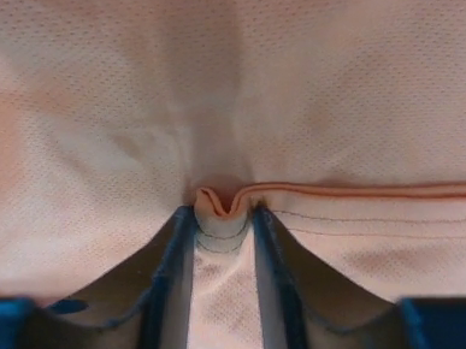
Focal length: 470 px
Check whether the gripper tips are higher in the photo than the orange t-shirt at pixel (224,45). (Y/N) N
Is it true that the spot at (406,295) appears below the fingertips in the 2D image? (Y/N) Y
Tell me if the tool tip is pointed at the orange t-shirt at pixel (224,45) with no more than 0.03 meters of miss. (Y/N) N
